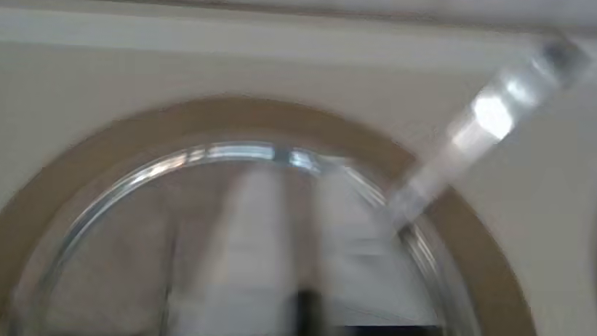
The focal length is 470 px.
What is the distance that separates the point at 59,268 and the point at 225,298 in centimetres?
9.5

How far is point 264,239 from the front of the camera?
0.280m

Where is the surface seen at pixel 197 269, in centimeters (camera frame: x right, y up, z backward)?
(-5.9, -5.9, -26.5)

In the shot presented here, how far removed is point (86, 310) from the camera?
242 millimetres

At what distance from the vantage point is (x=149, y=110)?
0.311 metres

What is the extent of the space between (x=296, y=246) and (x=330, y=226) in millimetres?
25

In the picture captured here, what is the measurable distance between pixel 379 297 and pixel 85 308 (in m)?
0.164

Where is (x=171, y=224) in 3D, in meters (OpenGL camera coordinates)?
(-0.077, -0.034, -0.277)

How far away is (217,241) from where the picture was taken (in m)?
0.276

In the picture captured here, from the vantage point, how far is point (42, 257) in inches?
9.83

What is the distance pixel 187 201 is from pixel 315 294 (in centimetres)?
9.5

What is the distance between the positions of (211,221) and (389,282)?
0.110 metres

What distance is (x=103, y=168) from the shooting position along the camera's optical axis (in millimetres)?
284

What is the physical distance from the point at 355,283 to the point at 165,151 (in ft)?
0.468

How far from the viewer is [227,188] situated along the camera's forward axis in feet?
0.962

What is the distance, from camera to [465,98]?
350 millimetres

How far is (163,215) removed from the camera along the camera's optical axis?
0.278 metres

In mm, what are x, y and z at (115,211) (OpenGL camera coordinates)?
(-110, -26, -274)
